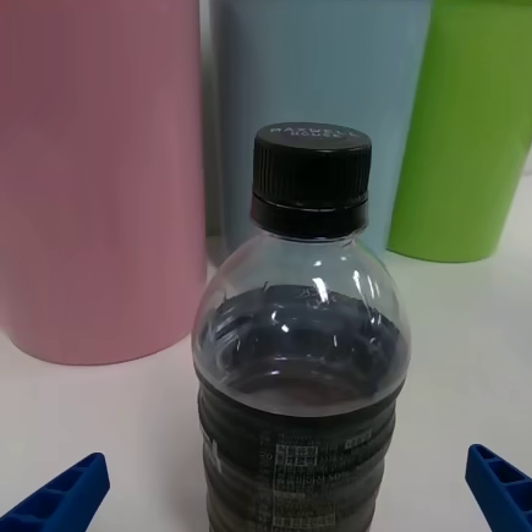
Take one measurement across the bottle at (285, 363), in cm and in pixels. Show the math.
Actual span: about 6.4 cm
Edge pixels: (192, 343), (401, 389)
Span in the image = sqrt((401 - 192)^2 + (389 - 343)^2) = 214 px
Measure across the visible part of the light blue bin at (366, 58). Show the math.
Actual span: about 13.9 cm
Edge pixels: (219, 113), (410, 116)
Span in the image = sqrt((410 - 219)^2 + (116 - 113)^2) = 191 px
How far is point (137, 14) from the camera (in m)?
0.226
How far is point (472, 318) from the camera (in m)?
0.392
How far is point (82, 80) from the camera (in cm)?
22.8
